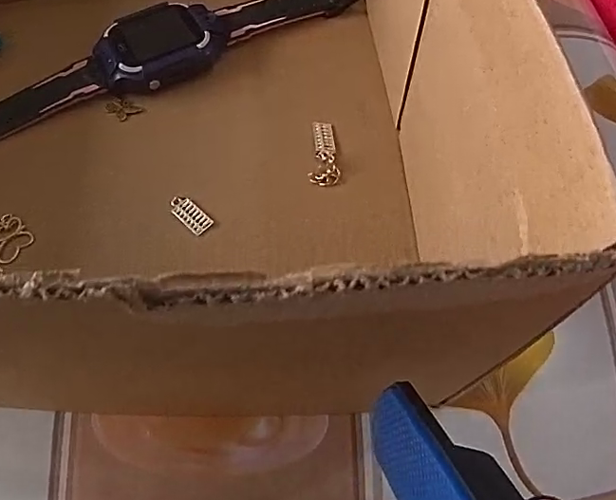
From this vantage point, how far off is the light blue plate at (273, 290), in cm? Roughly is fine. Not in frame
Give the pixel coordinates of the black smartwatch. (129, 72)
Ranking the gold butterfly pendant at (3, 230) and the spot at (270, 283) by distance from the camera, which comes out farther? The gold butterfly pendant at (3, 230)
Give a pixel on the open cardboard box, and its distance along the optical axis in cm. (129, 352), 11 centimetres
